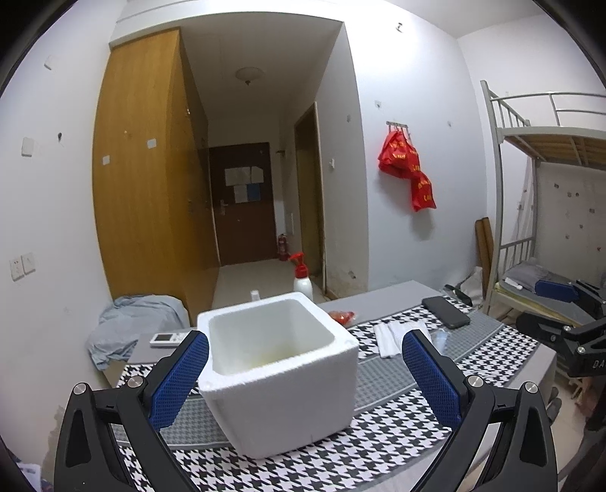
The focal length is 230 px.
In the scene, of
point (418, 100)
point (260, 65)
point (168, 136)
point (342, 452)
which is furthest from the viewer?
point (260, 65)

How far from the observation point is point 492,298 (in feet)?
3.899

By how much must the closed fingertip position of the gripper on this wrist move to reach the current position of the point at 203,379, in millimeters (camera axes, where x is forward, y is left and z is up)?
(61, 99, -79)

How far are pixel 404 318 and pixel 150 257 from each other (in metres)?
1.433

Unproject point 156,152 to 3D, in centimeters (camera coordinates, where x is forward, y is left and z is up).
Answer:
(109.9, 90.4, 67.8)

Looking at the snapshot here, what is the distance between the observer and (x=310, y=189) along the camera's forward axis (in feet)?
9.284

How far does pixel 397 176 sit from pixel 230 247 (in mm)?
3088

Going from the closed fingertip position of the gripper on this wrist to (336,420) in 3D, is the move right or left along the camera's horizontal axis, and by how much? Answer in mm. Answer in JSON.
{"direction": "right", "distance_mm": 43}

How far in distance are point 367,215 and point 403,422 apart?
1.388 m

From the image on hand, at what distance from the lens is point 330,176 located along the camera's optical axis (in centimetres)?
195.0

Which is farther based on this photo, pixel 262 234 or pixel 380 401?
pixel 262 234

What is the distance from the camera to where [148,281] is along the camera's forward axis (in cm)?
128.4

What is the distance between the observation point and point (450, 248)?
5.942 feet

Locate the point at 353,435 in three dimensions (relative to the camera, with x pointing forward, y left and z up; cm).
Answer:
(26.3, -6.9, -24.8)

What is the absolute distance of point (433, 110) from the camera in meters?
1.434

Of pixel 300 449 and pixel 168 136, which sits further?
pixel 168 136

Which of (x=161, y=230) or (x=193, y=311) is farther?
(x=193, y=311)

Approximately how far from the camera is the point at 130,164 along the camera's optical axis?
105.8cm

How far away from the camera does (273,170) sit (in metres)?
3.719

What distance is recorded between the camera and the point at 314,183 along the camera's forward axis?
280.0 cm

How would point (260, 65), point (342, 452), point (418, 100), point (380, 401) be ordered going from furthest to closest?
point (260, 65)
point (418, 100)
point (380, 401)
point (342, 452)

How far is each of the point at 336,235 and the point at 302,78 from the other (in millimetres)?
1987

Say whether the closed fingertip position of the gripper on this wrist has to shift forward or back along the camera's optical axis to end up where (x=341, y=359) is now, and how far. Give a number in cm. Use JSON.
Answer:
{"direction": "forward", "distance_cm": 9.9}

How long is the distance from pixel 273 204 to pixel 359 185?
2565 mm

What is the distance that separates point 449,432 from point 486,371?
17.1 cm

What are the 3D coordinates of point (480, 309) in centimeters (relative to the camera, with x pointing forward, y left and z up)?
(170.3, -164.1, -42.8)

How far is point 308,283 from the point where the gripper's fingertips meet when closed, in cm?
36.5
